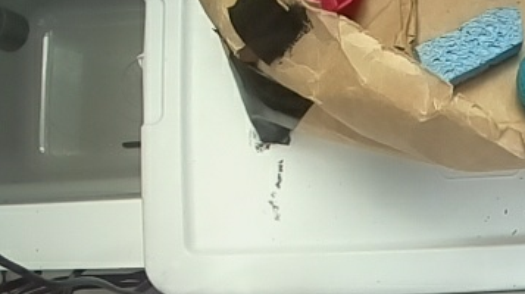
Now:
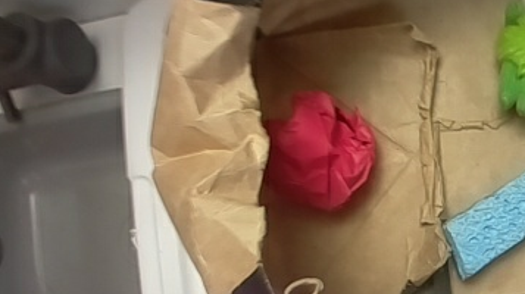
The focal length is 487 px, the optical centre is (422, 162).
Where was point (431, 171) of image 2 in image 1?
[408, 8]
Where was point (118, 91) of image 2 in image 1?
out of view
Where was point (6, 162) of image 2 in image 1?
out of view
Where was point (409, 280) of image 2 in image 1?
hidden
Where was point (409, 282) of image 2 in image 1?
hidden
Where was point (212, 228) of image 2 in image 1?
out of view
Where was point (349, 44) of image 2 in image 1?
out of view
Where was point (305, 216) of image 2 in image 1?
hidden
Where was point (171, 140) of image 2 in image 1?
out of view
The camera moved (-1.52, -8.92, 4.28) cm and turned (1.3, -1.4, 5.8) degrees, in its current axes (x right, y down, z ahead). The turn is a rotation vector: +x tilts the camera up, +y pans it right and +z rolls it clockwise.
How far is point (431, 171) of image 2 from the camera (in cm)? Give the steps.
In image 1: (408, 8)
Lens distortion: small
With the camera's turn undone = (408, 8) rotated by (-1.3, 1.4, -5.8) degrees = (405, 22)
Shift in y = 22 - 171 = -149 px
Pixels from centre = 22 - 162 = -140 px
Depth = (focal length * move down - pixels from centre * move ahead) / shift = (487 * (-8.92) - (-140) * 4.28) / (-149) = (-4344.04 - (-599.2)) / (-149) = -3744.84 / (-149) = 25.1 cm
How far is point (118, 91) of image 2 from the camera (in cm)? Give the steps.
In image 1: out of view, so can't triangulate
Estimated depth ≈ 28.8 cm
